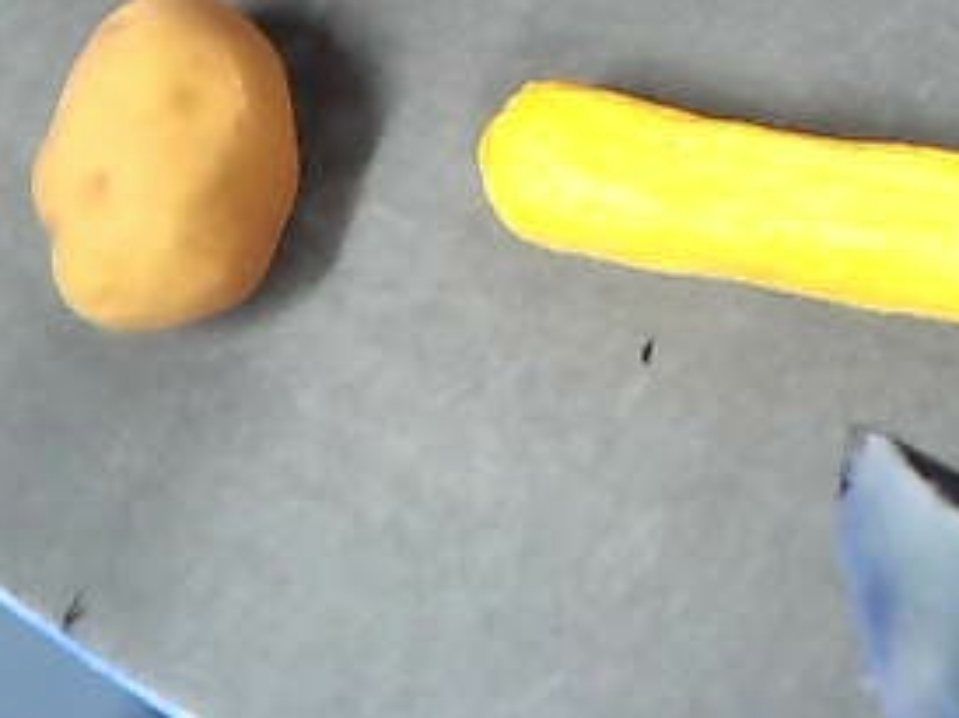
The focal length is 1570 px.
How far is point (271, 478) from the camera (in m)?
0.398
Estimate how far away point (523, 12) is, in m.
0.415
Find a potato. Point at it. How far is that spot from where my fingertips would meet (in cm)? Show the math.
Where the fingertips would meet: pixel (296, 464), depth ≈ 13.4 cm
Potato: pixel (162, 162), depth ≈ 37.8 cm
Ahead = object depth - fingertip depth = 37.8 - 13.4 = 24.4 cm
Right of the fingertips ≈ -3.2 cm
Down from the fingertips ≈ -2.5 cm
Total distance = sqrt(ahead^2 + right^2 + down^2) = sqrt(24.4^2 + (-3.2)^2 + (-2.5)^2) = 24.7 cm
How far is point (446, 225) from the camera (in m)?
0.403
